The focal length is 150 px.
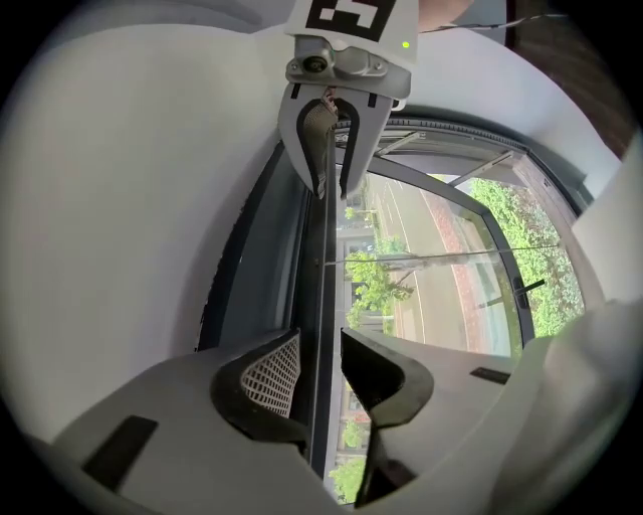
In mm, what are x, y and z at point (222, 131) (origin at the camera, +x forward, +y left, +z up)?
(96, 85, 109)

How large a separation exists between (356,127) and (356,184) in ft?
0.173

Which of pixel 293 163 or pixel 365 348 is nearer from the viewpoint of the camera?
pixel 365 348

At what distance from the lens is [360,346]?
0.249 feet

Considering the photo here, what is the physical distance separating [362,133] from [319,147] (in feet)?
0.162

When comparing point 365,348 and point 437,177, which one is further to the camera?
point 437,177

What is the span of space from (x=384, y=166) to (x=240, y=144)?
1.393ft

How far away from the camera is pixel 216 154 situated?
0.096 m

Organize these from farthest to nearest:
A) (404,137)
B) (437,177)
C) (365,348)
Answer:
(437,177)
(404,137)
(365,348)

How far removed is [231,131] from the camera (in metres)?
0.107

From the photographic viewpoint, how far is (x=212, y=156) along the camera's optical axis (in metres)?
0.093

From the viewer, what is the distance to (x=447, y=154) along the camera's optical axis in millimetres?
344

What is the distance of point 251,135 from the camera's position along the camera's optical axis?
13.7 centimetres

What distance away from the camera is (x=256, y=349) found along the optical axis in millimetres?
63

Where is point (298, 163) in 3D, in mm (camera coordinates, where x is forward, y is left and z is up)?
(136, 22, 91)

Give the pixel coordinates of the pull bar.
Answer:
(318,302)

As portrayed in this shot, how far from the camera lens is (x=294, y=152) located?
0.131m

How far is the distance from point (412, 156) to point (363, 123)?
426mm
